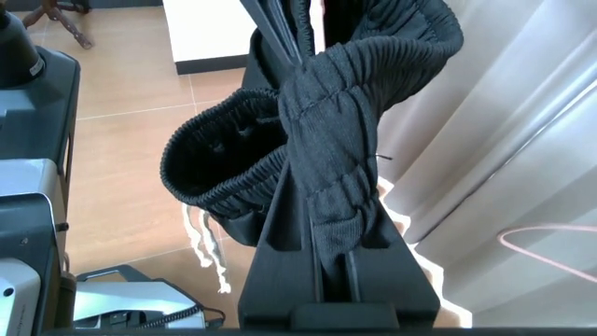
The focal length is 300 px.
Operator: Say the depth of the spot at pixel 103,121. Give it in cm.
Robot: 154.1 cm.
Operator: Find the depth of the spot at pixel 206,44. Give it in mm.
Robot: 1722 mm.
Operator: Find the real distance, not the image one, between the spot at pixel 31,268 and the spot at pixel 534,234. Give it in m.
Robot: 1.075 m.
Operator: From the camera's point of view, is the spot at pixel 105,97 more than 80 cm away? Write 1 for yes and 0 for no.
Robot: 1
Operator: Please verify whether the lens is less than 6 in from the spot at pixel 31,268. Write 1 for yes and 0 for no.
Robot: 0
